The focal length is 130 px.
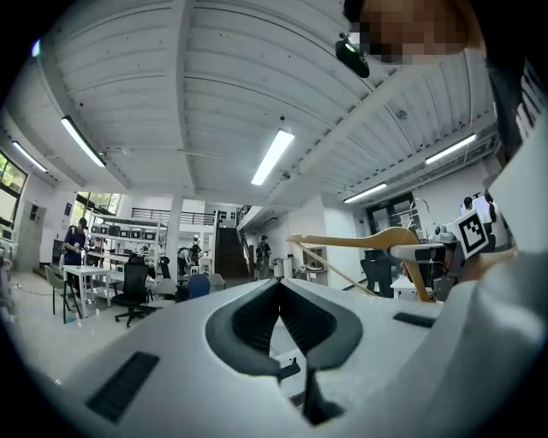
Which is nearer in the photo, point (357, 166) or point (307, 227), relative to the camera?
point (357, 166)

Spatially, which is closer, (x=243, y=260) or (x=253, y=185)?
(x=253, y=185)

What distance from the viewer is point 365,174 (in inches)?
103.73

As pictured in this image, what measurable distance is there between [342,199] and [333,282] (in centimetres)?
242.4

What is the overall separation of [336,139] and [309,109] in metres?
0.538

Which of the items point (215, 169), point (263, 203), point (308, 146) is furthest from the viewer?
point (263, 203)

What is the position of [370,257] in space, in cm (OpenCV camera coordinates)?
(142.1, 61.2, 163.7)

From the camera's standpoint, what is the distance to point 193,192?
2737mm

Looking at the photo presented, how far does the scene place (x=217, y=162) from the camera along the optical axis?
7.106 feet

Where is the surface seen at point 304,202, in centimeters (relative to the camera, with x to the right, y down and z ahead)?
(90.6, -47.4, 398.7)

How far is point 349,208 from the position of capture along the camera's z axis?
3.960 m

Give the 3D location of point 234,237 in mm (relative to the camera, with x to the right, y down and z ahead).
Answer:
(-2052, 999, 6179)

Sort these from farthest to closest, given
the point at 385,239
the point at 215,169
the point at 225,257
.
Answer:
1. the point at 225,257
2. the point at 215,169
3. the point at 385,239

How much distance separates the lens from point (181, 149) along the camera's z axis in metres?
1.467

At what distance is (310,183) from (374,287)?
2542 millimetres

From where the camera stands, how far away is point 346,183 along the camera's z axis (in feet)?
10.203

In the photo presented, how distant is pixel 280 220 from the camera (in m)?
5.066

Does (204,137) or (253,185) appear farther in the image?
(253,185)

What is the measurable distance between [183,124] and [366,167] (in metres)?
3.348

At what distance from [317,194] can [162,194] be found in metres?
4.090

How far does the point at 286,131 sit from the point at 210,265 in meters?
4.576

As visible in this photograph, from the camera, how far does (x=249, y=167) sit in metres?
2.375

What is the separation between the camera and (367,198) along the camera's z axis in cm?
354.4
